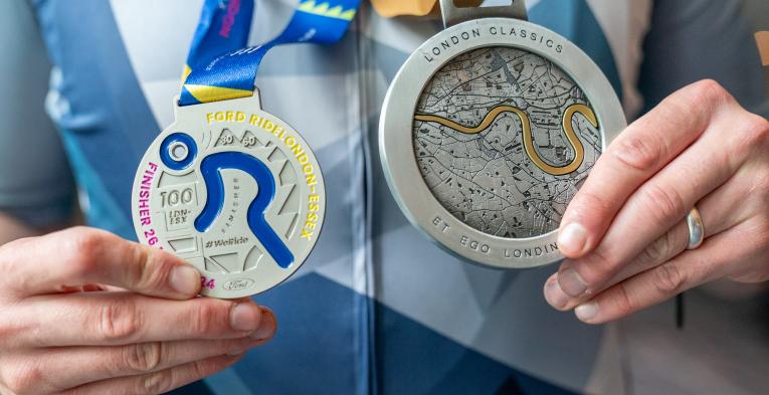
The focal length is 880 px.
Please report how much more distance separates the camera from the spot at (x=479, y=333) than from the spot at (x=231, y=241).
It's 9.3 cm farther away.
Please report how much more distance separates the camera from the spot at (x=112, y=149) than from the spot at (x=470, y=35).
It's 6.6 cm farther away.
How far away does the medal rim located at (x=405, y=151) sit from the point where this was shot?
35.6 cm or so.
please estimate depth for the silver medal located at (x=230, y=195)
It's roughly 35.2 cm from the lens.
